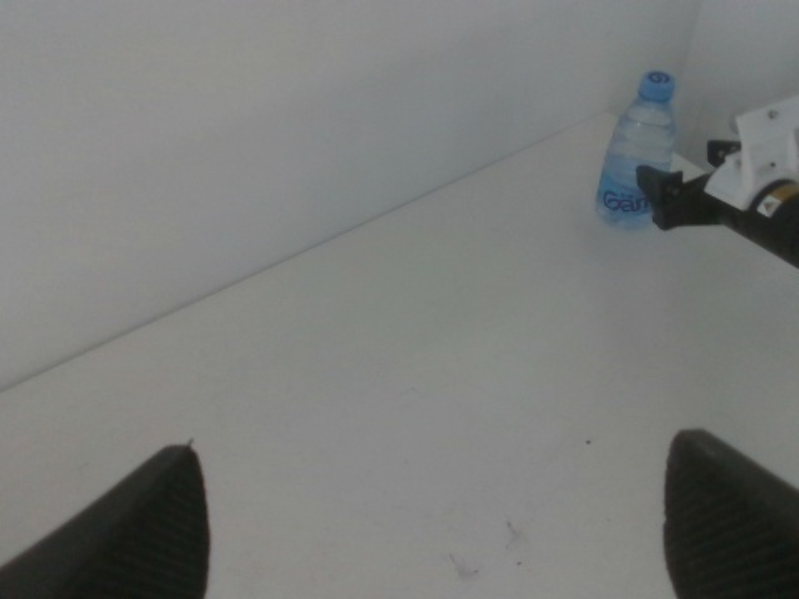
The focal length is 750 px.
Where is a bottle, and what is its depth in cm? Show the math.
Pixel: (641, 140)
Edges: (619, 227), (663, 71)
Apparent size = √((663 − 619)² + (227 − 71)²) = 162 px
True size ≈ 16.2 cm
Depth = focal length × true size ÷ apparent size = 750 × 16.2 ÷ 162 = 75.0 cm
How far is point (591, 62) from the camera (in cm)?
87.0
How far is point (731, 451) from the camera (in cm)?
10.8
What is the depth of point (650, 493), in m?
0.588
